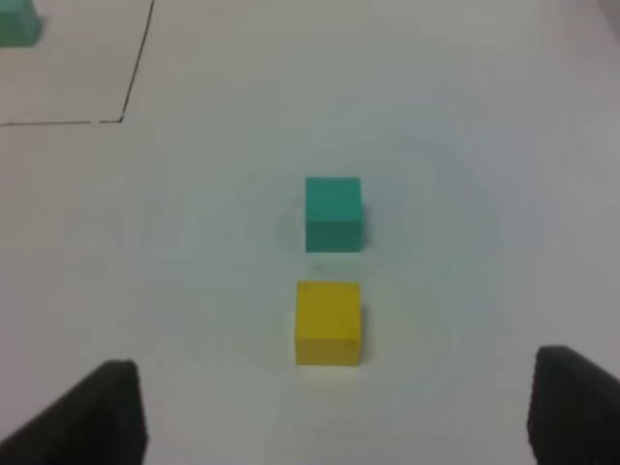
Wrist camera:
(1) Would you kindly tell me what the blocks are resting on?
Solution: A pale, plain flat surface.
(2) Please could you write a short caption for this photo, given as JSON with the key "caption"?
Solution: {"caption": "Coloured blocks on a pale surface, seen from a gripper camera"}
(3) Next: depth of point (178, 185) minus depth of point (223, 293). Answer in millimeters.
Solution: 63 millimetres
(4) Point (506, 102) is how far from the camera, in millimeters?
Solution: 547 millimetres
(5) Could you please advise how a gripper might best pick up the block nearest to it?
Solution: Grip it gently by opposite sides.
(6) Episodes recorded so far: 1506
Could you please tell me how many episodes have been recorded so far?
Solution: 1506 episodes
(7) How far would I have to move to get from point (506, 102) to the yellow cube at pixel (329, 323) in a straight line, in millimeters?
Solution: 306 millimetres
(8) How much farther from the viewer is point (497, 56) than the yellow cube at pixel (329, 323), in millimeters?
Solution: 231 millimetres
